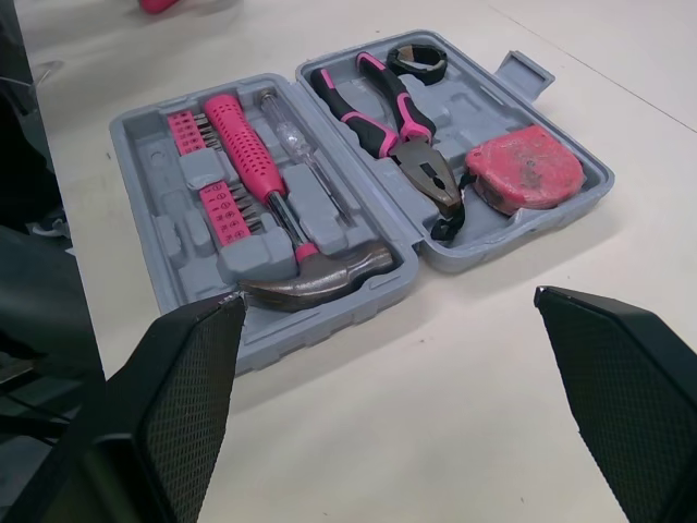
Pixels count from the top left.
> quick check: the point at [283, 299] or the point at [208, 92] closer to cam?
the point at [283, 299]
> I wonder if the point at [155, 369] is further away from the camera than the point at [438, 433]. Yes or no?
no
> The point at [479, 387] is it farther from camera than the point at [62, 154]? Yes or no?
no
> What's the camera depth reading for the point at [354, 462]?
17.2cm
> how far away is the point at [438, 433] from the point at [479, 387]
2.8cm
> Estimate, in the real 3D scene, the distance from the point at [283, 299] to the point at [62, 154].
20.7cm
